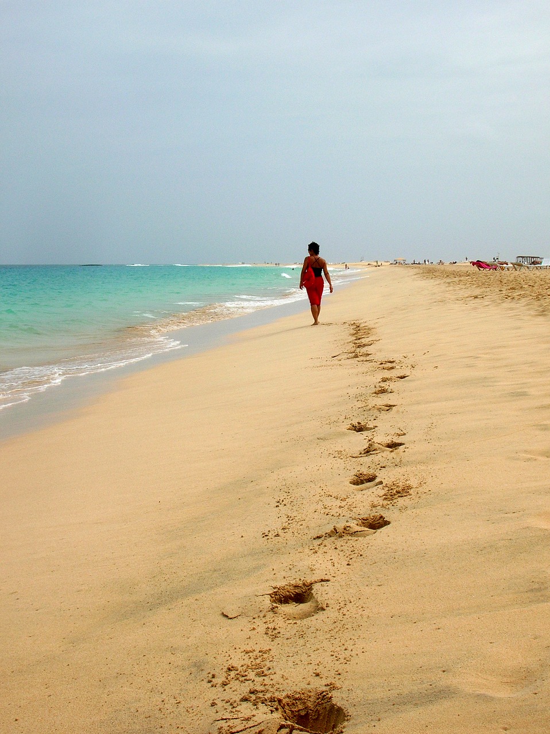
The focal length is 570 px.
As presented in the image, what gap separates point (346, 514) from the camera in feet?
8.62

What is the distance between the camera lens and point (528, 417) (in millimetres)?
3338

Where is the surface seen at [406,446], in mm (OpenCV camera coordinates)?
(759, 463, 3289)

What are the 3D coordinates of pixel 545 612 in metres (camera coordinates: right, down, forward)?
(0.81, 0.73, 1.70)

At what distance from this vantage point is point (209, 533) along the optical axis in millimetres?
2744

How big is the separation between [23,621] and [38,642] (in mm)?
187

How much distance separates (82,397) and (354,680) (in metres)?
5.71

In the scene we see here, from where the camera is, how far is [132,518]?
307 centimetres

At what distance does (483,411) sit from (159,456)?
7.27 ft

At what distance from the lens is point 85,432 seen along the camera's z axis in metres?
5.06

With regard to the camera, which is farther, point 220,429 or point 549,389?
point 220,429

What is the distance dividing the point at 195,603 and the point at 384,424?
1.97 metres

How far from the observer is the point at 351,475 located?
3.06 meters

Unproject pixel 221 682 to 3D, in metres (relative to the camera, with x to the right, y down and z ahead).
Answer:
(-0.16, 0.95, 1.72)

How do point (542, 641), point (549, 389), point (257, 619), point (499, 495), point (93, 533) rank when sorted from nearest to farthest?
point (542, 641) < point (257, 619) < point (499, 495) < point (93, 533) < point (549, 389)

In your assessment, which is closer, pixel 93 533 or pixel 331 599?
pixel 331 599

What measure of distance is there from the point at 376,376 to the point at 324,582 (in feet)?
10.6

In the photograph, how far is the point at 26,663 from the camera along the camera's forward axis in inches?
79.2

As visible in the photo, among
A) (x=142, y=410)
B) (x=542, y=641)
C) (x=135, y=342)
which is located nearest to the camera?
(x=542, y=641)

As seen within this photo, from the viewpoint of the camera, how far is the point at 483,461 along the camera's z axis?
2855 millimetres

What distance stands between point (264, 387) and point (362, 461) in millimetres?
2636

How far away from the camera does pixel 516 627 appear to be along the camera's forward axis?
1669 millimetres
